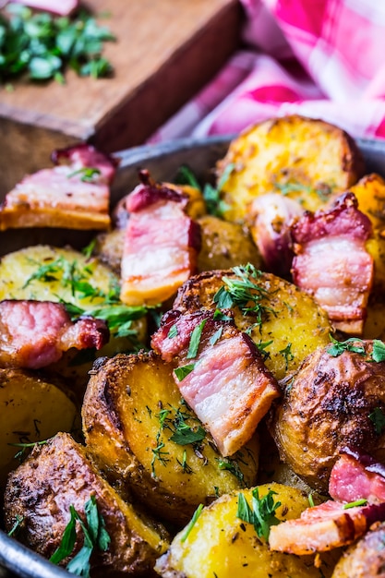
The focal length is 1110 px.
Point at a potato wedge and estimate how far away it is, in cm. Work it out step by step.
Pixel: (156, 439)
Opposite edges: (91, 372), (215, 496)
Span in pixels = sqrt((215 - 91)^2 + (496 - 372)^2) = 175 px
True span: about 5.3 cm
Distance = focal length * true span / span in pixels = 1110 * 5.3 / 175 = 33.6 cm
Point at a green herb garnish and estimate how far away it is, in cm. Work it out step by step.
Pixel: (90, 538)
Opposite edges: (70, 571), (94, 496)
Span in pixels = sqrt((94 - 70)^2 + (571 - 496)^2) = 79 px
True span: about 2.3 cm
Distance = focal length * true span / span in pixels = 1110 * 2.3 / 79 = 32.3 cm
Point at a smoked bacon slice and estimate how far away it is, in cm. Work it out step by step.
Pixel: (218, 375)
Opposite edges: (174, 310), (253, 432)
Span in pixels = sqrt((253 - 174)^2 + (432 - 310)^2) = 145 px
True span: about 4.4 cm
Distance = focal length * true span / span in pixels = 1110 * 4.4 / 145 = 33.7 cm
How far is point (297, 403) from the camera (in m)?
0.328
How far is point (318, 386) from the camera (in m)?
0.324
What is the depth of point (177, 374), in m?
0.341
